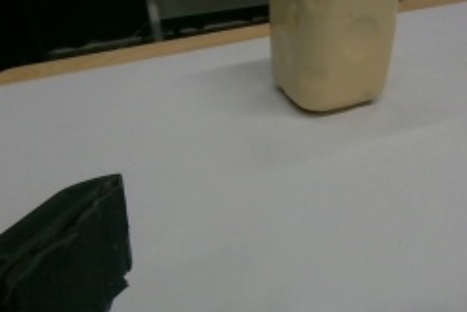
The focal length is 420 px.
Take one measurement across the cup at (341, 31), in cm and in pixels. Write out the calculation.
Actual size ~ 9.9 cm
Opposite edges: (270, 31), (395, 31)
Size in pixels = 395 - 270 = 125 px
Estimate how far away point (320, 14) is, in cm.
29.0
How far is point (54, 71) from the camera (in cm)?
45.7
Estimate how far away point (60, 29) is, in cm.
194.7
